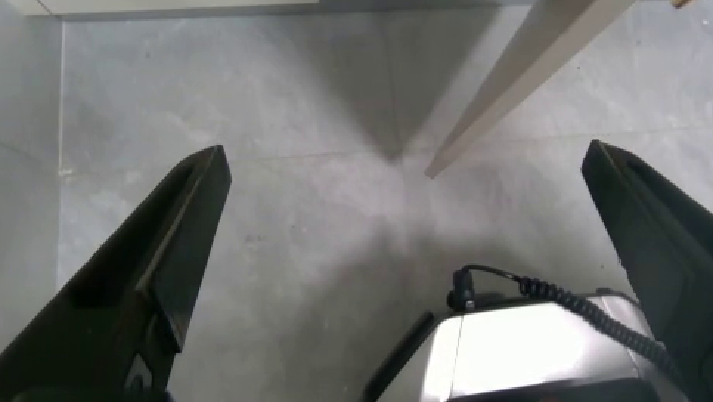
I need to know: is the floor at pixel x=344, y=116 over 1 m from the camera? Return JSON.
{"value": false}
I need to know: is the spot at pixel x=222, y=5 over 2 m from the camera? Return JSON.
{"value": false}
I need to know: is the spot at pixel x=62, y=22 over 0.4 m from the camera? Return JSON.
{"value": true}
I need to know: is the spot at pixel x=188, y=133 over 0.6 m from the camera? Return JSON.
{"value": true}
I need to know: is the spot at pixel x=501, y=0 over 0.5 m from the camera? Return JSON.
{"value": true}
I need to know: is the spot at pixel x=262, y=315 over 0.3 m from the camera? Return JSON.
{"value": true}
